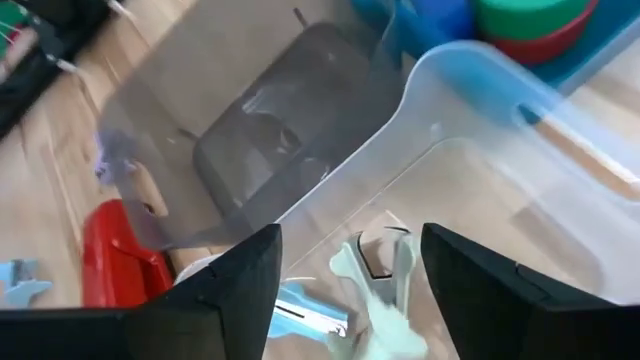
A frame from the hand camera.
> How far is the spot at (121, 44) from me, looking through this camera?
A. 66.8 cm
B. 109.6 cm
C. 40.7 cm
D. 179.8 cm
C
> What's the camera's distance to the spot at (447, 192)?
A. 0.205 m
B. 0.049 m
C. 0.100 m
A
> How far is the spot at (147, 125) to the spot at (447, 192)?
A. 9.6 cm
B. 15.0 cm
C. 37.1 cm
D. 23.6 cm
D
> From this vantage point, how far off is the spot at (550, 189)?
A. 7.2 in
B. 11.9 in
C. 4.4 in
A
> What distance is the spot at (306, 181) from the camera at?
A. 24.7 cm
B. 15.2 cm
A
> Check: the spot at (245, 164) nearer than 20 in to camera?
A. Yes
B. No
A
